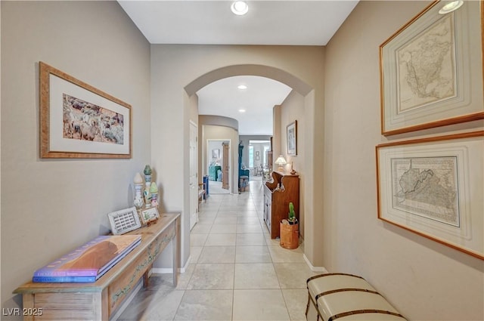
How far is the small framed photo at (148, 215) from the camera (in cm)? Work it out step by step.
Edge pixels: (140, 218), (159, 212)
Actual span ~ 19.7 cm
Span in the image = sqrt((159 - 140)**2 + (218 - 212)**2) = 20 px
Focal length ~ 180 px
Distance from the camera = focal length * actual span / span in the image = 180 * 19.7 / 20 = 177.3 cm
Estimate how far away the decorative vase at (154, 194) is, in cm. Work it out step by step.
Edge pixels: (153, 181), (153, 206)
Actual span ~ 27.5 cm
Span in the image = 206 - 181 = 25 px
Distance from the camera = focal length * actual span / span in the image = 180 * 27.5 / 25 = 198.0 cm
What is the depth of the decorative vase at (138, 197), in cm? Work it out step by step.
Edge pixels: (138, 183), (139, 208)
Actual span ~ 25.4 cm
Span in the image = sqrt((139 - 138)**2 + (208 - 183)**2) = 25 px
Distance from the camera = focal length * actual span / span in the image = 180 * 25.4 / 25 = 182.9 cm
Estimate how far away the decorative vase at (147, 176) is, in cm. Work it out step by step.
Edge pixels: (146, 164), (148, 186)
Actual span ~ 24.1 cm
Span in the image = sqrt((148 - 146)**2 + (186 - 164)**2) = 22 px
Distance from the camera = focal length * actual span / span in the image = 180 * 24.1 / 22 = 197.2 cm
